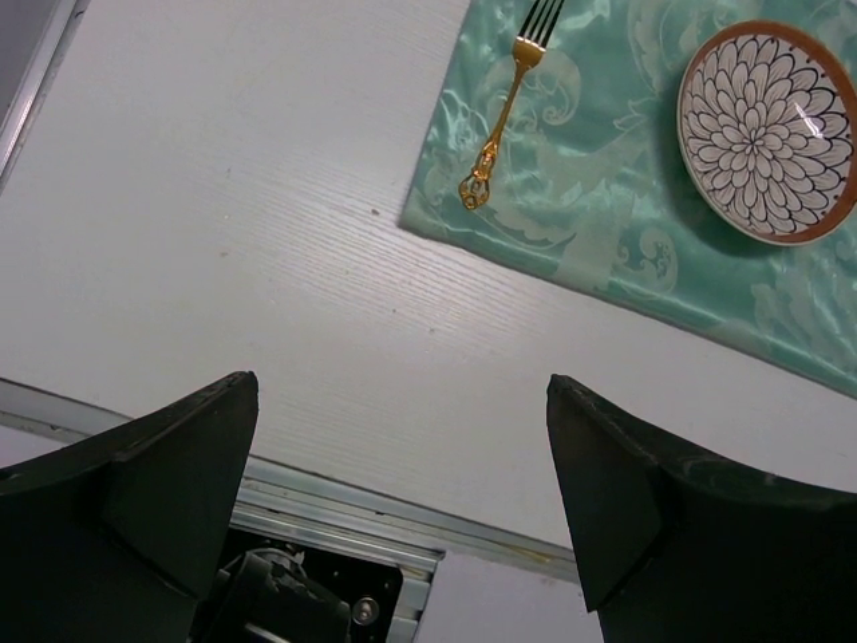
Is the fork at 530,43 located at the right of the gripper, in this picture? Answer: yes
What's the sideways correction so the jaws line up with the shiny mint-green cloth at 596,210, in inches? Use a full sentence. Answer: Measured sideways from the fingers, the position of the shiny mint-green cloth at 596,210 is 6.2 inches right.
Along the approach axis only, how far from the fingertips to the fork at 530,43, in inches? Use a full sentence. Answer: The gripper's remaining advance to be level with the fork at 530,43 is 15.5 inches.
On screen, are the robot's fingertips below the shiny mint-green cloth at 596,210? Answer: Yes.
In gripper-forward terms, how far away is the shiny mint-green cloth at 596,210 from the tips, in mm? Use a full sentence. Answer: The approach-axis offset between the TCP and the shiny mint-green cloth at 596,210 is 285 millimetres.
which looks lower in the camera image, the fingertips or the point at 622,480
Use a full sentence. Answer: The point at 622,480 is lower in the camera image.
